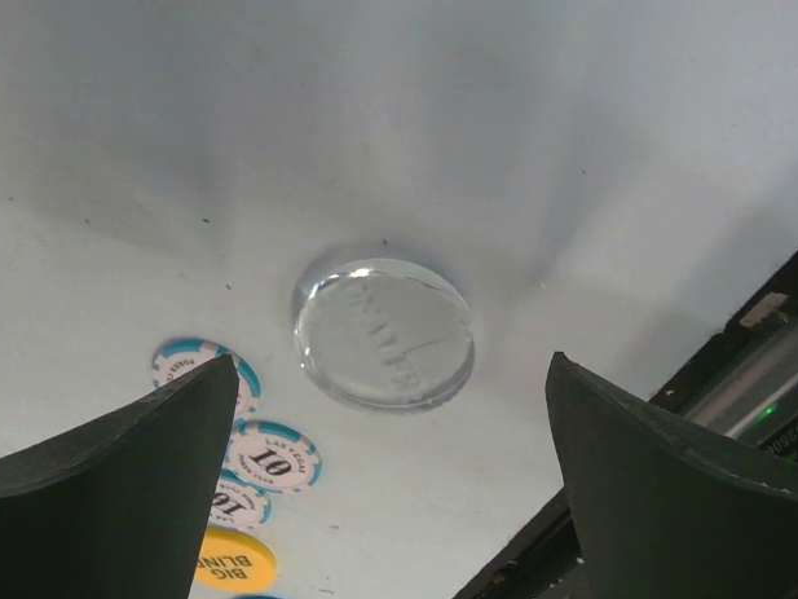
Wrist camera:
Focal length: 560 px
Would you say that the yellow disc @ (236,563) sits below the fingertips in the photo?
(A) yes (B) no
A
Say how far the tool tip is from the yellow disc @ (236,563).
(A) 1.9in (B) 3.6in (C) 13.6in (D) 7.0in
D
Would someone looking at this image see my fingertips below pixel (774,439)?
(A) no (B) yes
A
